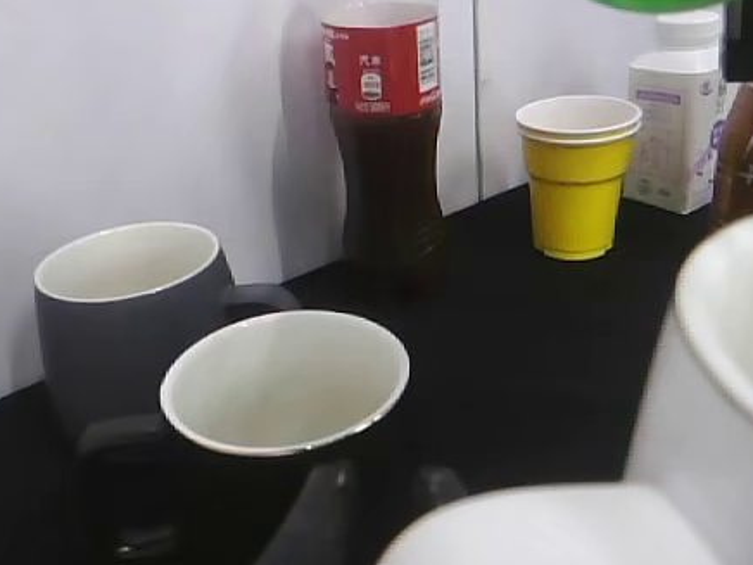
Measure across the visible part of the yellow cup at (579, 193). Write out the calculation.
Actual span ≈ 10.4 cm
Edge pixels: (579, 95), (579, 260)
Apparent span = 260 − 95 = 165 px
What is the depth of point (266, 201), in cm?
49.4
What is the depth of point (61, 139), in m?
0.411
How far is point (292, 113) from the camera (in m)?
0.488
